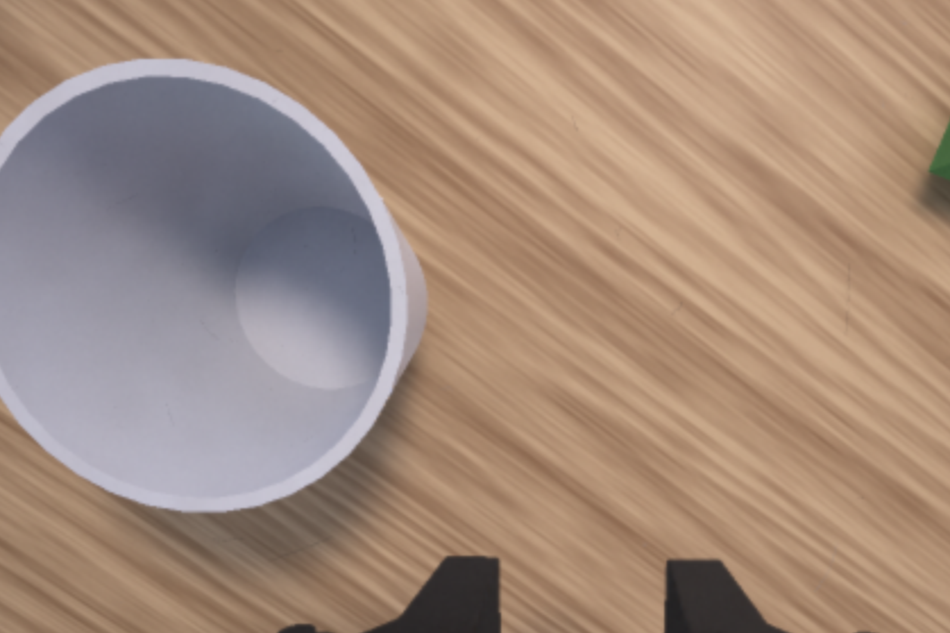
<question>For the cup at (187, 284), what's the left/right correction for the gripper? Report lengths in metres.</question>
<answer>Estimate: 0.107 metres to the left.</answer>
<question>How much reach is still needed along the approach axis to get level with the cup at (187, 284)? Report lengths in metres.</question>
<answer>Still 0.075 metres.</answer>
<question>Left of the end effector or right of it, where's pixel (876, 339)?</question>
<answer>For pixel (876, 339), it's right.</answer>
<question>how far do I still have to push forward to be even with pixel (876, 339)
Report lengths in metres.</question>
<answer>About 0.102 metres along the axis.</answer>
